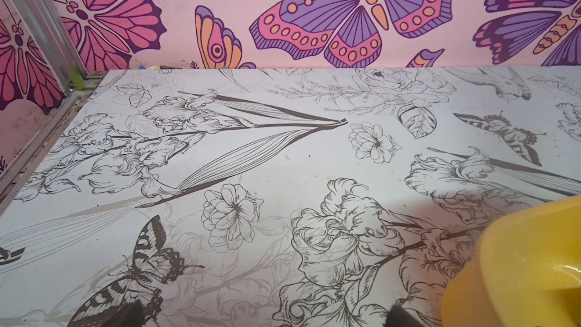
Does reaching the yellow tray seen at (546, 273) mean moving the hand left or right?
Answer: right
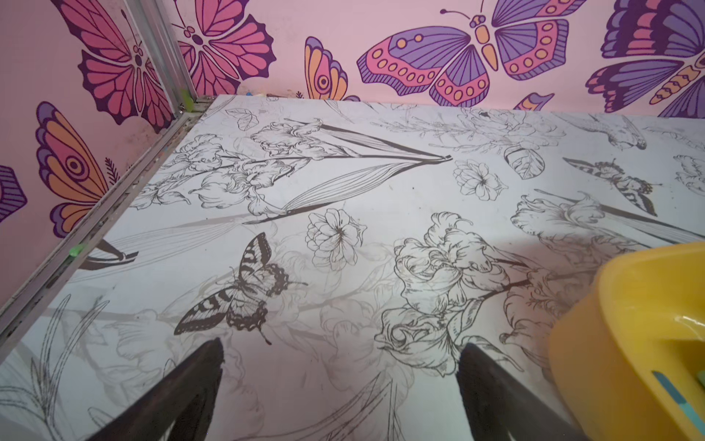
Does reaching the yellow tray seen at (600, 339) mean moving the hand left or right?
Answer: right
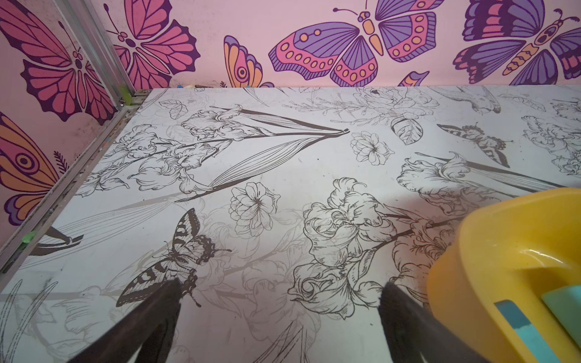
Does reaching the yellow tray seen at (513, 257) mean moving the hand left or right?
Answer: right
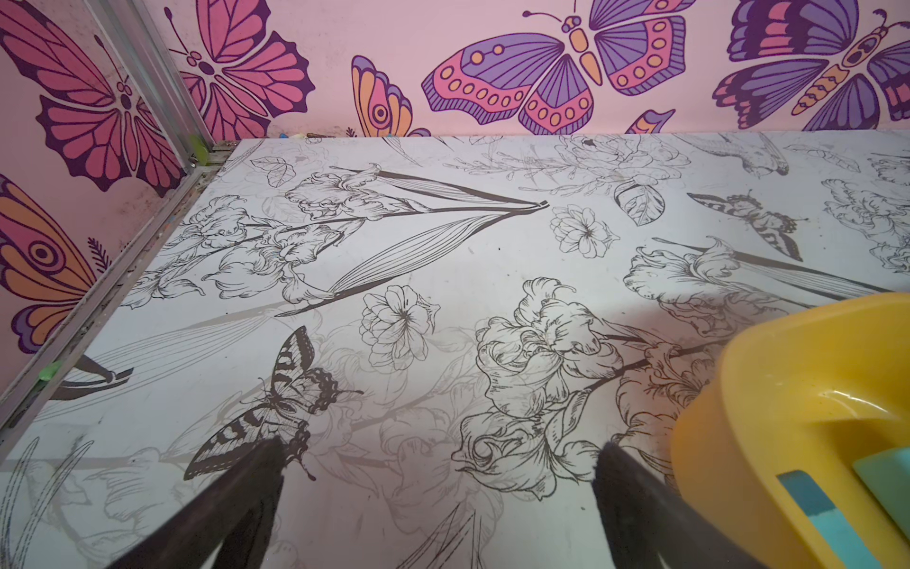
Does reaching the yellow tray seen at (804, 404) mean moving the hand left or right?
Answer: right
